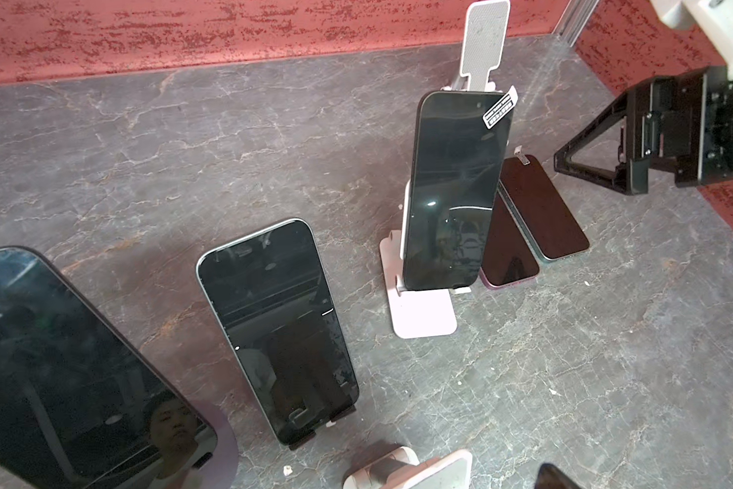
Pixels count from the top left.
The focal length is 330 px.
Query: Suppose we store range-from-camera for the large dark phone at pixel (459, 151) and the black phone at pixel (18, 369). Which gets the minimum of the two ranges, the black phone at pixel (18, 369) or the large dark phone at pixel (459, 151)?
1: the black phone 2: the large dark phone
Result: 1
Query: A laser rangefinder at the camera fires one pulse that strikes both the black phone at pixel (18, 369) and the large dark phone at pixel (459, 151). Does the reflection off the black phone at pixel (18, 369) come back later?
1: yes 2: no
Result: 2
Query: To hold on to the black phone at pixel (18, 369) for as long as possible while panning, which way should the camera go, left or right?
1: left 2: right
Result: 1
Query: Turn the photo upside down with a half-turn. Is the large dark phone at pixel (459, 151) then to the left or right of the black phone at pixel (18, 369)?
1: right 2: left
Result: 2
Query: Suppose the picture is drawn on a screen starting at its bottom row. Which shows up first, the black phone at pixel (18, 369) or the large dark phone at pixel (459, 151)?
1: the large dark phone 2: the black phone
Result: 2
